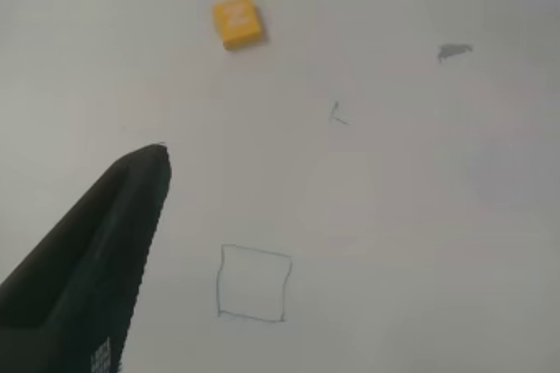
<question>Do you know how wide the square at x=253, y=269 is?</question>
<answer>4.8 cm or so.</answer>
<question>Please tell me the depth of the square at x=253, y=269 as seen from the camera.</question>
<answer>Estimated at 38.0 cm.</answer>
